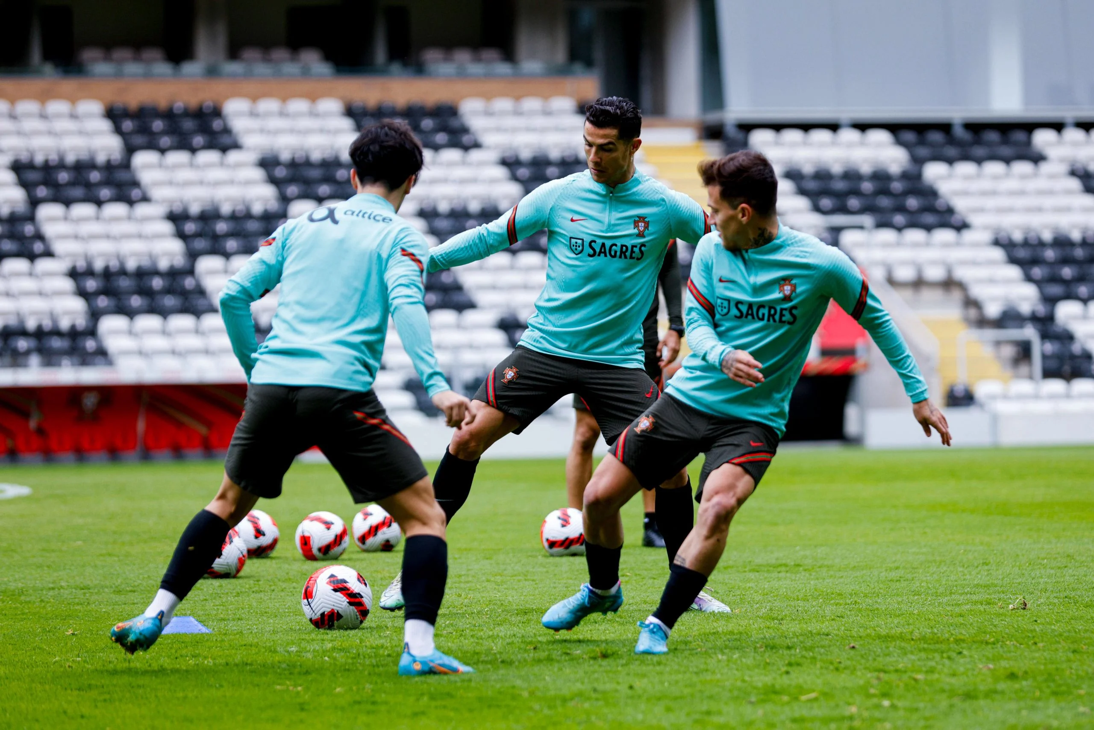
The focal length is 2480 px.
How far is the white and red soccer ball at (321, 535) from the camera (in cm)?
1451.6
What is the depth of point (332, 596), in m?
10.33
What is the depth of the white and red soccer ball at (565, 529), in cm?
1476.6
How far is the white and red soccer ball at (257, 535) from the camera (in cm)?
1496.1
